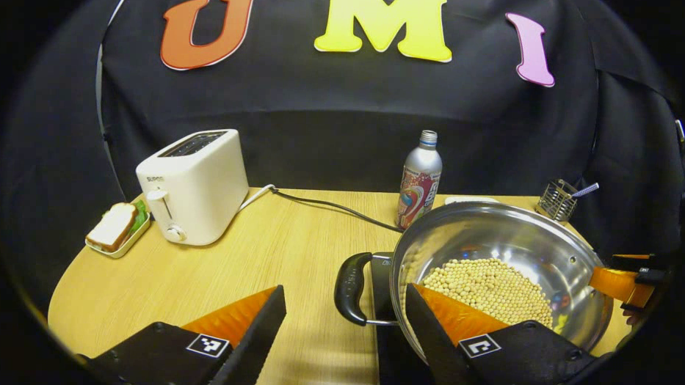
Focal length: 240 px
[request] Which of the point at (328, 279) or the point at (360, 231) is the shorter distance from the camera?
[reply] The point at (328, 279) sits closer.
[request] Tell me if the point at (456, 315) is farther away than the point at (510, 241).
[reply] no
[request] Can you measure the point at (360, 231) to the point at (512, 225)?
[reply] Somewhere around 0.236 m.
